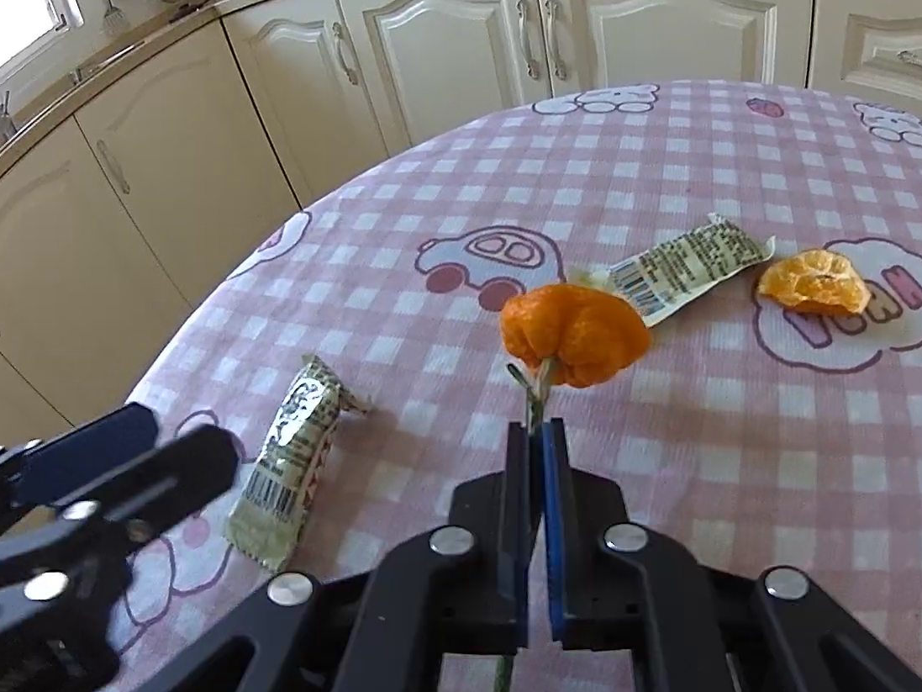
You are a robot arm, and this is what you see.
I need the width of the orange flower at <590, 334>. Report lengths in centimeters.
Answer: Just about 3.3 centimeters.
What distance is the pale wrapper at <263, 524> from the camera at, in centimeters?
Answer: Around 13.6 centimeters.
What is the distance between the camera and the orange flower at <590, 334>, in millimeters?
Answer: Looks like 123 millimeters.
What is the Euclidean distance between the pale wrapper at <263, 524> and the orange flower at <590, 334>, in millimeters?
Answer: Somewhere around 116 millimeters.
